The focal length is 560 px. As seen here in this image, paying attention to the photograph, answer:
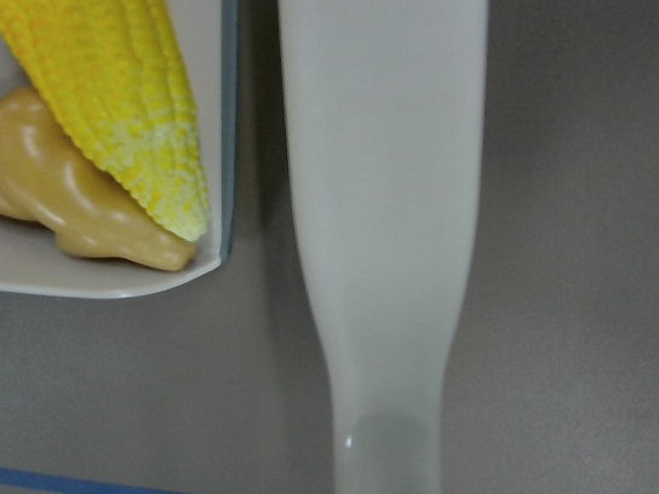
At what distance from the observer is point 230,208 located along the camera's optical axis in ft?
0.670

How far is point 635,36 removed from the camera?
165 mm

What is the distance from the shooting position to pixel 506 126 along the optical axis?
0.180 meters

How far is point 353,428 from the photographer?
12.8 centimetres

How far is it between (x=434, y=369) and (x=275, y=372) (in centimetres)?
11.6

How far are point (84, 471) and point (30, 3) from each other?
0.690 ft

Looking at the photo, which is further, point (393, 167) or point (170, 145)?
point (170, 145)

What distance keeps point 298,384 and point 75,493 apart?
13.2 cm

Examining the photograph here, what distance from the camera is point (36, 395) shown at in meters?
0.256

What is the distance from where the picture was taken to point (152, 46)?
6.27 inches

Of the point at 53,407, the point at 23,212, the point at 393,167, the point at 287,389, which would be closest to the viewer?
the point at 393,167

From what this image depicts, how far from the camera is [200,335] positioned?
9.03 inches

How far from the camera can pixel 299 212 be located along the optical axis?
0.119 m

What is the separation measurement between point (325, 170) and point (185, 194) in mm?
80

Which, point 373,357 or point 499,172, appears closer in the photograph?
point 373,357

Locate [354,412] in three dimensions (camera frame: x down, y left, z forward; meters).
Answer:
(0.037, -0.006, 0.128)

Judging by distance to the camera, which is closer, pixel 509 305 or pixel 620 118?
pixel 620 118

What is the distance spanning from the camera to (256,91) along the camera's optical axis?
0.191m

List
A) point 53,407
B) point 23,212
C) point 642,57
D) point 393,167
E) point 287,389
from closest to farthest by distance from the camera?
point 393,167
point 642,57
point 23,212
point 287,389
point 53,407

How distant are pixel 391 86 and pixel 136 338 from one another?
0.563 ft

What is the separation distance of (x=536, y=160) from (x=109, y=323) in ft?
0.585

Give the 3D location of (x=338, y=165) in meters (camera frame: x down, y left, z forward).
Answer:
(-0.017, -0.002, 0.113)

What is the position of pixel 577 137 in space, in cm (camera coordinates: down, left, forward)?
(-3.5, -7.9, 17.8)
